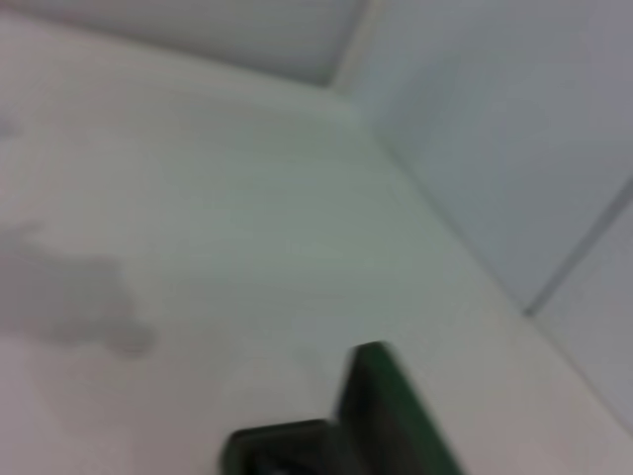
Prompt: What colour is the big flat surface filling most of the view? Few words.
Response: Off-white or pale grey

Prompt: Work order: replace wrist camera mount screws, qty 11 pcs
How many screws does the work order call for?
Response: 11 pcs

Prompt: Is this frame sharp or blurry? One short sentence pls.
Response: The frame is blurry throughout.

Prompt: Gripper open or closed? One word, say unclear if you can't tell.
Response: Unclear

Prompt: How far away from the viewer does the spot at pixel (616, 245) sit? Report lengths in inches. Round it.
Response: Approximately 17 in.

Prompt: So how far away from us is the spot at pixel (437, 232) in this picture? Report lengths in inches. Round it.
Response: Approximately 22 in.

